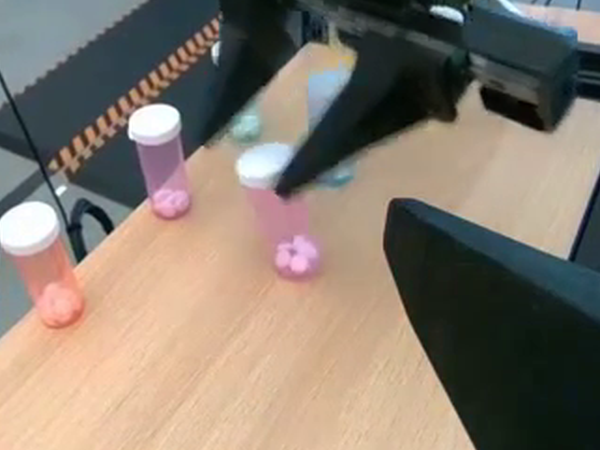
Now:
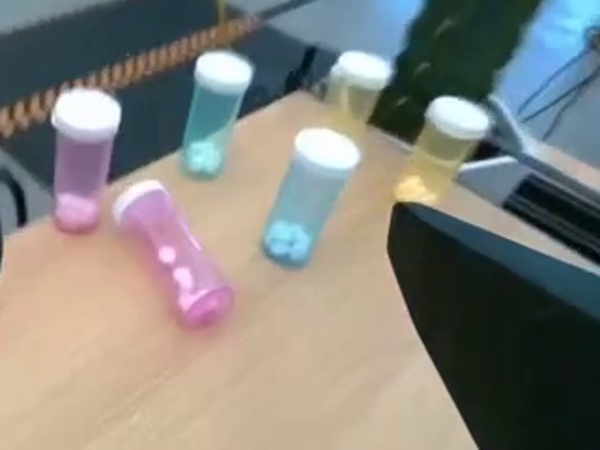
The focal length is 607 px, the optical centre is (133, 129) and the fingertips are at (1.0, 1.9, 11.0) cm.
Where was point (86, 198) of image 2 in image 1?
[176, 188]
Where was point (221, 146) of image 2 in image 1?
[256, 110]
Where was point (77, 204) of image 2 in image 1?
[169, 194]
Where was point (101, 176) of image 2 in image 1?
[180, 167]
